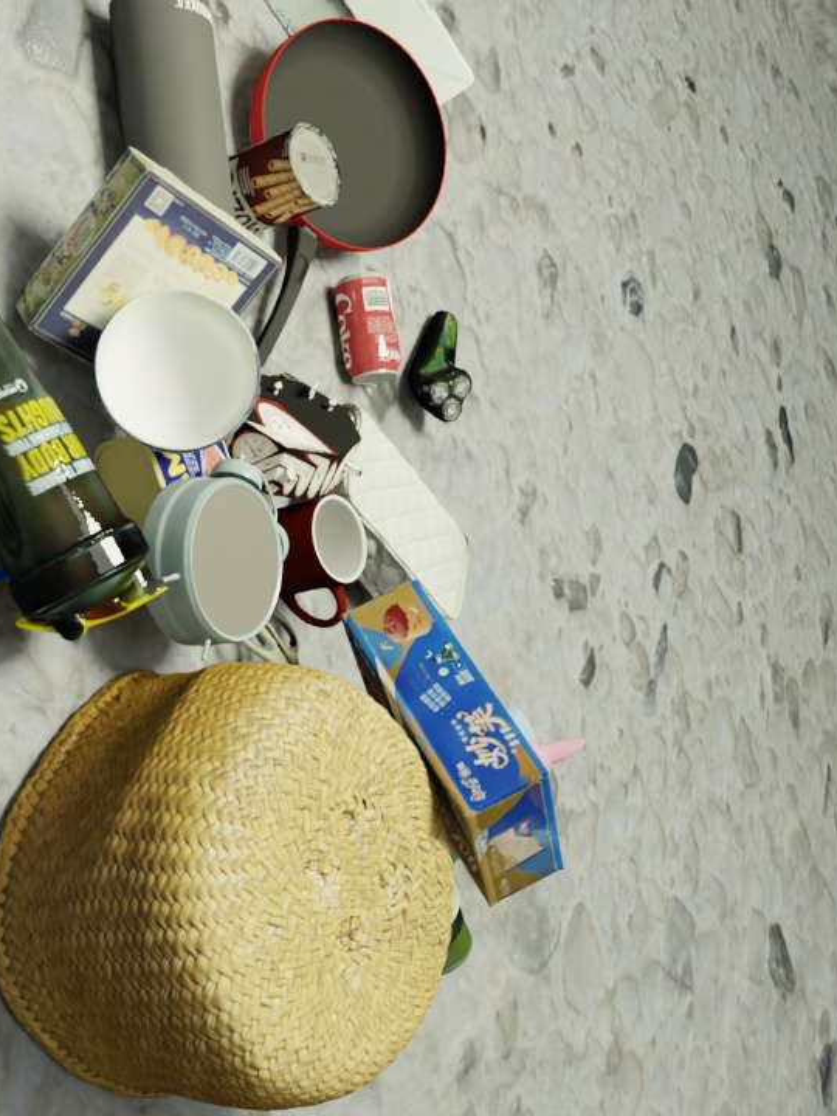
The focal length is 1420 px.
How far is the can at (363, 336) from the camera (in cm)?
133.8
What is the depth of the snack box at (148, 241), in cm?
104.2
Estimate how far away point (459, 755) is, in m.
1.05
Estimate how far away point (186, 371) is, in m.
0.99
